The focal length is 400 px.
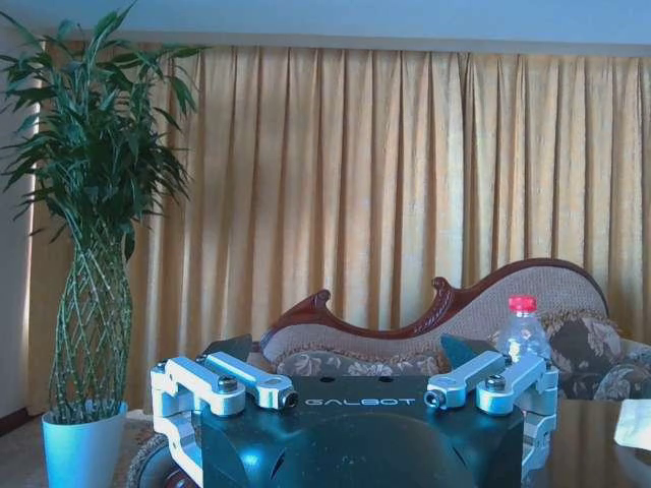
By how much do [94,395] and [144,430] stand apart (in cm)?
60.4

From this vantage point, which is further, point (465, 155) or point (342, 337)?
point (465, 155)

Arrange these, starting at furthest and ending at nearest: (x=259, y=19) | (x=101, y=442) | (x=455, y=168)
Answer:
(x=455, y=168)
(x=259, y=19)
(x=101, y=442)

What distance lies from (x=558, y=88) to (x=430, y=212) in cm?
112.9

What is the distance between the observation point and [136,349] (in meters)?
2.405

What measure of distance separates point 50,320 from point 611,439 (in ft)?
8.998

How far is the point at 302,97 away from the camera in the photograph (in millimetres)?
2461

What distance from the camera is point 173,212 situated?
244.7cm

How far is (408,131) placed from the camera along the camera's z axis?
244.8 centimetres

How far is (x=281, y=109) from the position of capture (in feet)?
8.073

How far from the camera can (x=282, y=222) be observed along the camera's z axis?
246.2 centimetres

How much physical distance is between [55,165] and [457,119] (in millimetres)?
2112

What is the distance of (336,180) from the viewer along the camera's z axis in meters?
2.446

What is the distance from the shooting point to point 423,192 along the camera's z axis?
2429 millimetres

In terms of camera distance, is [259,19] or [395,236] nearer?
[259,19]

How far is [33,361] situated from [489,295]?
8.656ft

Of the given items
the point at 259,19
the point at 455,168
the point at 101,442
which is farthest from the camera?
the point at 455,168

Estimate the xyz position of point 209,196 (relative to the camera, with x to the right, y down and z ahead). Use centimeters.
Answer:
(-72.5, -32.3, 245.4)

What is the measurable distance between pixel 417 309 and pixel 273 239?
0.972 m

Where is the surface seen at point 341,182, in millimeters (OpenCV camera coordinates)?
(86, -410, 2457)

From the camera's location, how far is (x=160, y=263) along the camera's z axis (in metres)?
2.424

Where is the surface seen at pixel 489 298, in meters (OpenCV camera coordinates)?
(0.766, 0.232, 1.883)
